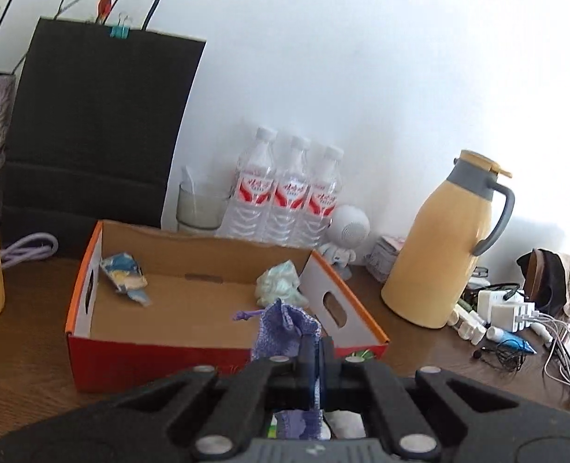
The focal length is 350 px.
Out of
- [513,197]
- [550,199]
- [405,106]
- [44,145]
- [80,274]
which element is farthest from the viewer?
[550,199]

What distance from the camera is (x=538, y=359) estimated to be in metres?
0.564

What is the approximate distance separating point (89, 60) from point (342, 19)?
1.357 ft

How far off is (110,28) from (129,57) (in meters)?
0.055

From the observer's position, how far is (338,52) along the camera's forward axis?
0.552 meters

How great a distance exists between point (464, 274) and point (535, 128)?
0.572 meters

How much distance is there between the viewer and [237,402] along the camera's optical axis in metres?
0.073

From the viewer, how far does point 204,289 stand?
48.3 centimetres

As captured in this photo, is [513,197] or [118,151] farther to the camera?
[513,197]

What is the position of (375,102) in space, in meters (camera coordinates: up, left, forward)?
(0.247, -0.165, 0.611)

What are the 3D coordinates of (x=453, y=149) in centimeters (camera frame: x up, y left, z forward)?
(19.2, -37.5, 70.7)

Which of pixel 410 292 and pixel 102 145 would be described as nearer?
pixel 102 145

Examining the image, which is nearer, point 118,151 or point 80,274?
point 80,274

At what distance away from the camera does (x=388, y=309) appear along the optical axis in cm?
59.9

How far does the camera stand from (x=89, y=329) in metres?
0.327

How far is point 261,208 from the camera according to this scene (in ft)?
1.897

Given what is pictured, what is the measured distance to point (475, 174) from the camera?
509mm

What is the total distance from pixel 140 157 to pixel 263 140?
0.203 m

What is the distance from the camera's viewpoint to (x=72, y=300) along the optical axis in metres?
0.269

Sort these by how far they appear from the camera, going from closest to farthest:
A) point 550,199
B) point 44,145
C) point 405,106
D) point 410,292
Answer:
point 44,145
point 410,292
point 405,106
point 550,199

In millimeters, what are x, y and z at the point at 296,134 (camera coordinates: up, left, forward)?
(170, -18, 597)

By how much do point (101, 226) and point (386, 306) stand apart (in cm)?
49.0

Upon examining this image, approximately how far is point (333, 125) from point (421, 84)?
0.697 ft
